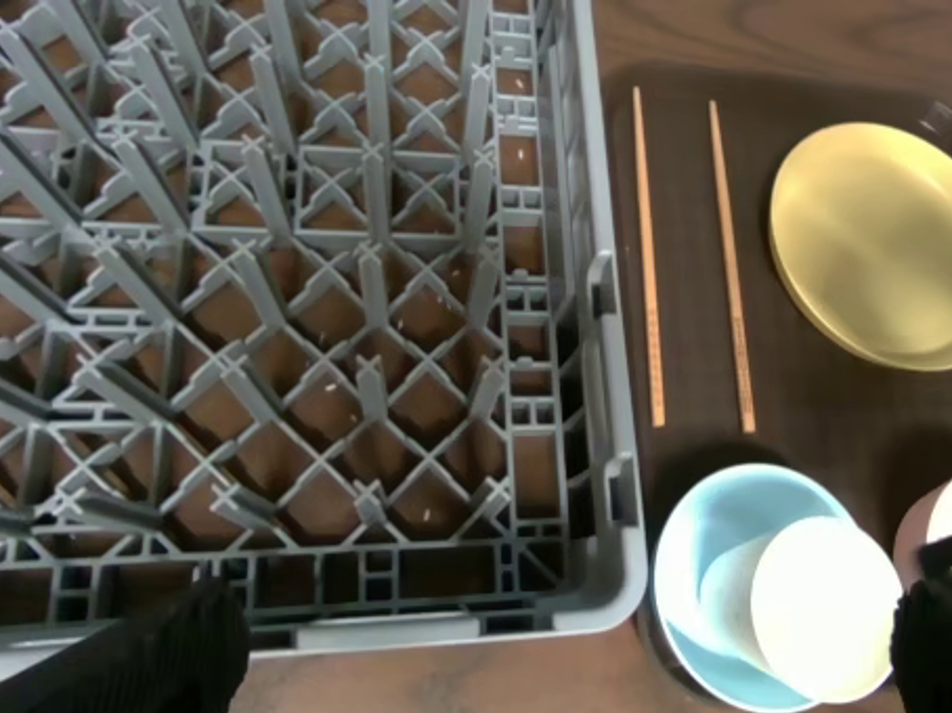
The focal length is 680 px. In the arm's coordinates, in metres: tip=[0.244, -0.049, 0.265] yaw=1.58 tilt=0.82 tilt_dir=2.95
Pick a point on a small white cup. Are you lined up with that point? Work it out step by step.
Small white cup: at (799, 590)
Going straight down, the gripper lands at: (457, 617)
Offset right in the image ≈ 0.148 m
Offset up in the image ≈ 0.014 m
Image right, in the arm's axes = (cos(yaw), sin(yaw)) = (cos(1.58), sin(1.58)) = (-0.009, 1.000)
Image up, in the arm's axes = (-sin(yaw), cos(yaw)) = (-1.000, -0.009)
Move = offset right × image right + offset up × image up = 0.148 × (-0.009, 1.000) + 0.014 × (-1.000, -0.009) = (-0.015, 0.148) m
New position = tip + move = (0.244, -0.049) + (-0.015, 0.148) = (0.229, 0.099) m
Distance to move = √((-0.015)² + 0.148²) = 0.149 m
Lined up (within 0.02 m)? 0.149 ≥ 0.02, so no
